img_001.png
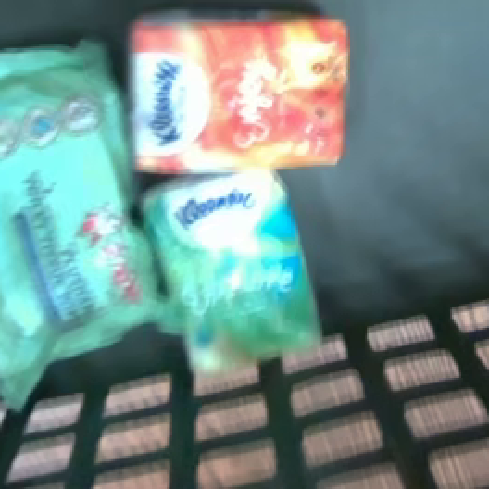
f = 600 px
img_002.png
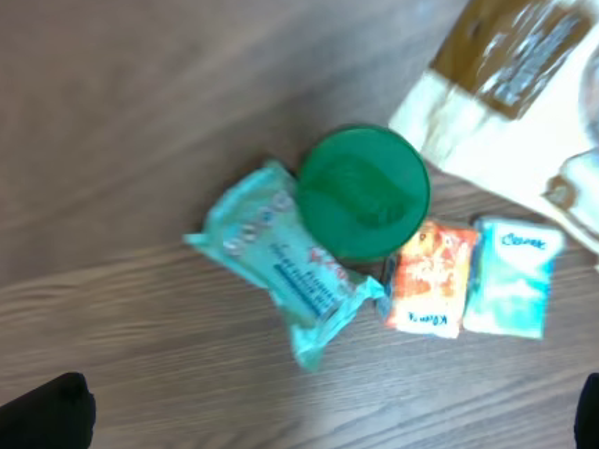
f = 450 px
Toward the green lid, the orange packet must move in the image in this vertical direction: up.
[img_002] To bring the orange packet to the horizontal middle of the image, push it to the left.
